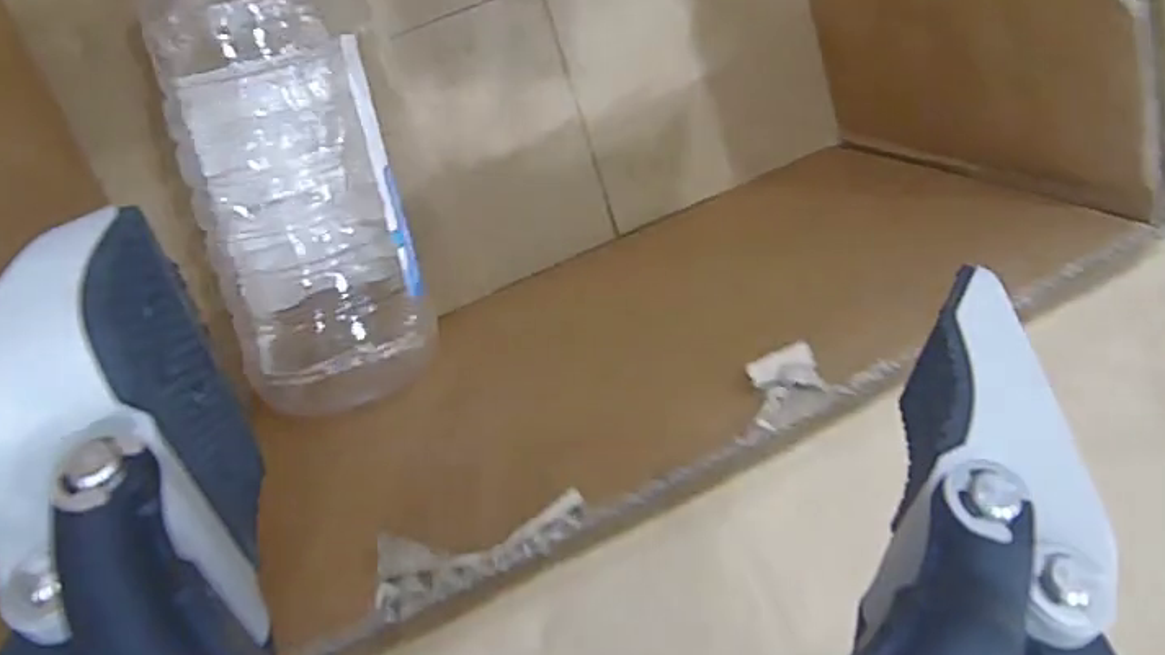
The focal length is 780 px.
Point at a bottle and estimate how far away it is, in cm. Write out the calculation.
Position in the image: (270, 113)
Endpoints: (175, 144), (368, 92)
Span in the image = √((368 − 175)² + (144 − 92)²) = 200 px
Actual span ≈ 6.2 cm
Depth = focal length × actual span ÷ span in the image = 780 × 6.2 ÷ 200 = 24.2 cm
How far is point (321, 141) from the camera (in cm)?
24.9
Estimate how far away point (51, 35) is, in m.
0.26
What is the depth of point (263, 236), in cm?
24.8
